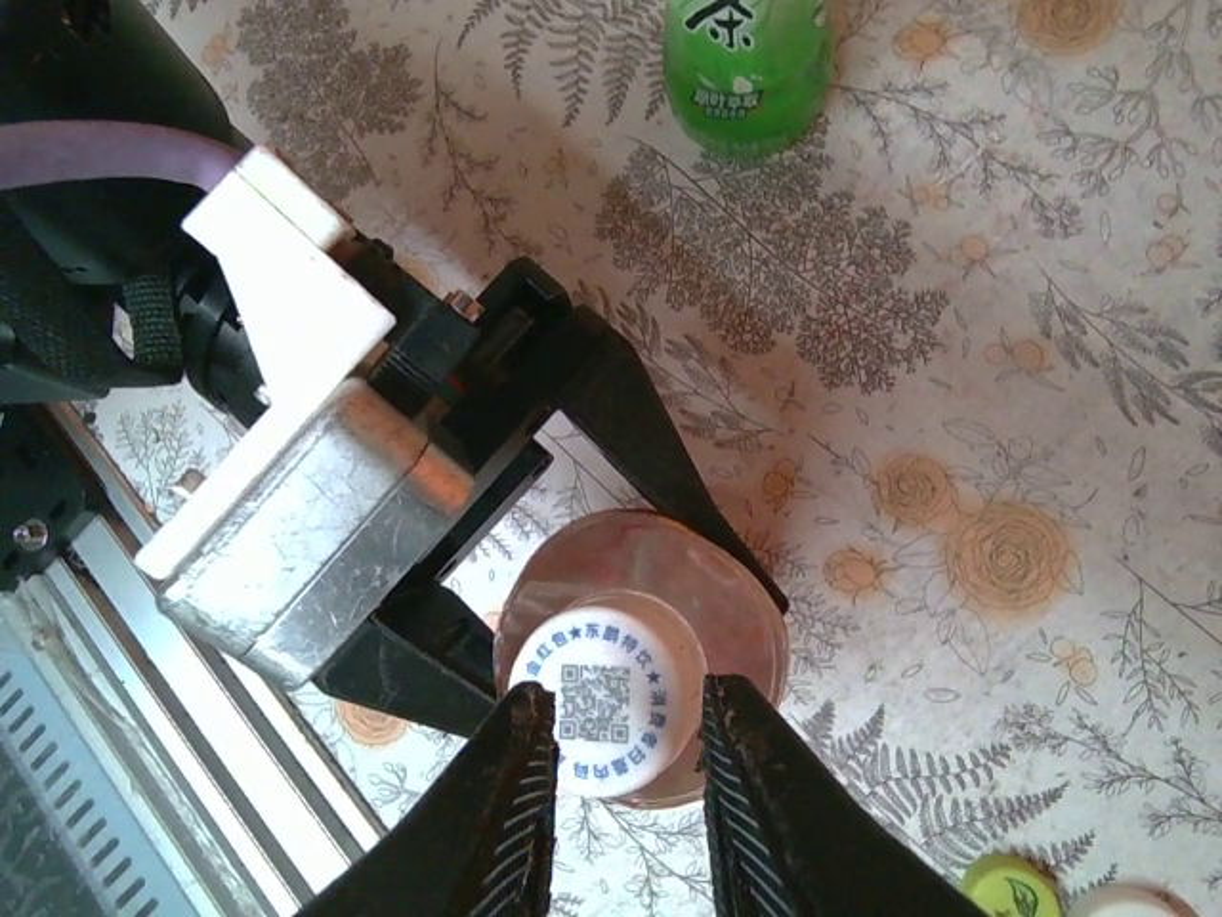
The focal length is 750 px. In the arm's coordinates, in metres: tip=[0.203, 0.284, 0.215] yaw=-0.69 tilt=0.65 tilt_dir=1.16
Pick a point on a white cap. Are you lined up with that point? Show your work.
White cap: at (617, 705)
Going straight down, the gripper lands at: (649, 696)
Gap right in the image ~ -0.004 m
Gap up in the image ~ -0.001 m
Image right, in the arm's axes = (cos(yaw), sin(yaw)) = (cos(-0.69), sin(-0.69)) = (0.771, -0.637)
Image up, in the arm's axes = (-sin(yaw), cos(yaw)) = (0.637, 0.771)
Move = gap right * image right + gap up * image up = -0.004 * (0.771, -0.637) + (-0.001) * (0.637, 0.771) = (-0.004, 0.002) m
Goal = tip + move = (0.203, 0.284) + (-0.004, 0.002) = (0.199, 0.286) m
Length of the move = sqrt((-0.004)**2 + 0.002**2) = 0.004 m
Lined up (within 0.02 m)? 0.004 < 0.02, so yes
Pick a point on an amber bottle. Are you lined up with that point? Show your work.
Amber bottle: at (745, 646)
Going straight down, the gripper lands at: (649, 696)
Gap right in the image ~ 0.012 m
Gap up in the image ~ 0.004 m
Image right, in the arm's axes = (cos(yaw), sin(yaw)) = (cos(-0.69), sin(-0.69)) = (0.771, -0.637)
Image up, in the arm's axes = (-sin(yaw), cos(yaw)) = (0.637, 0.771)
Move = gap right * image right + gap up * image up = 0.012 * (0.771, -0.637) + 0.004 * (0.637, 0.771) = (0.012, -0.005) m
Goal = tip + move = (0.203, 0.284) + (0.012, -0.005) = (0.215, 0.279) m
Length of the move = sqrt(0.012**2 + (-0.005)**2) = 0.013 m
Lined up (within 0.02 m)? 0.013 < 0.02, so yes
